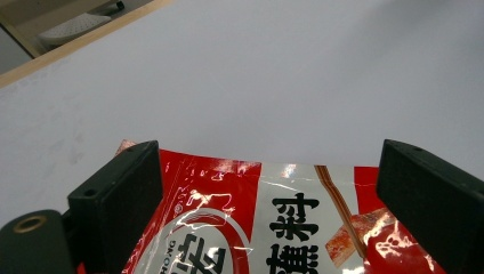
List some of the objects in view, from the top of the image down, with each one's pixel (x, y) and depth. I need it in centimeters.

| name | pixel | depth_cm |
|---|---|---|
| white round stool | [81, 24] | 152.2 |
| red food packet | [214, 215] | 15.3 |

